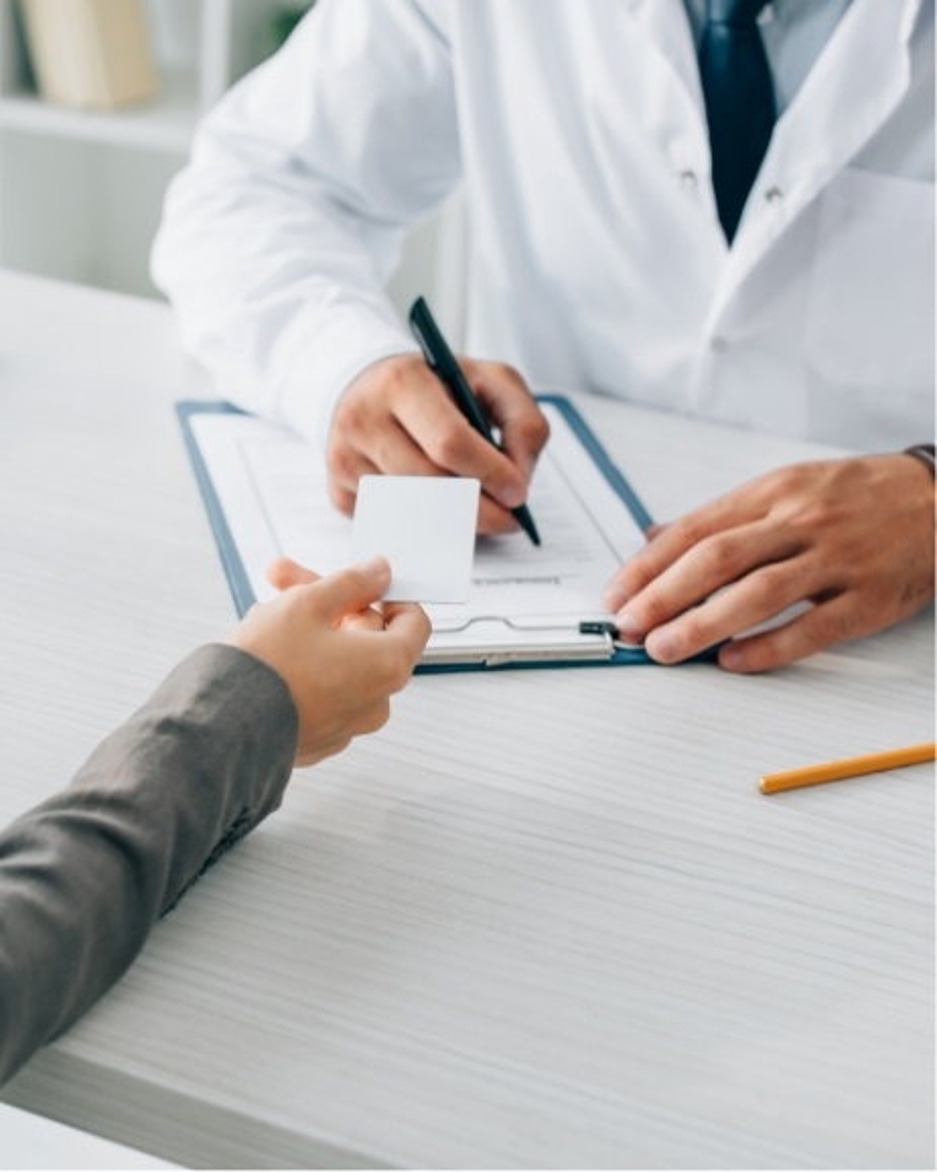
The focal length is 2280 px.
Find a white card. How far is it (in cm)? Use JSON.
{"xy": [418, 534], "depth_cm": 111.6}
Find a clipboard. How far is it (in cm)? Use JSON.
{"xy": [457, 631], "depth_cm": 112.6}
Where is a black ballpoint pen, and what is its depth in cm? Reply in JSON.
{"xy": [459, 390], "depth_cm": 125.2}
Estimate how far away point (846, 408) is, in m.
1.501
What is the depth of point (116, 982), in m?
0.915
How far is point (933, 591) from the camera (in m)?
1.210
